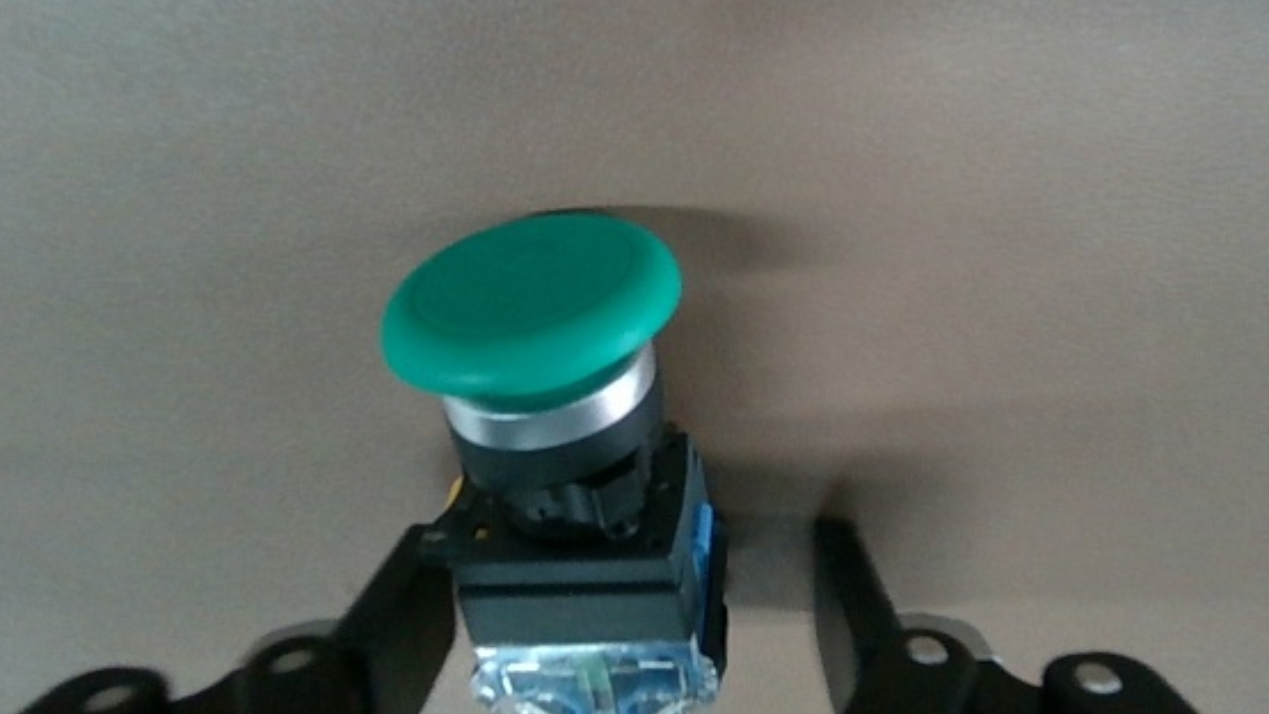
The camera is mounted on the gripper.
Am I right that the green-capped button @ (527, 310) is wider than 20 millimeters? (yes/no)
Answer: Yes
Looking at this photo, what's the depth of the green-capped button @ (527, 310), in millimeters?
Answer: 111
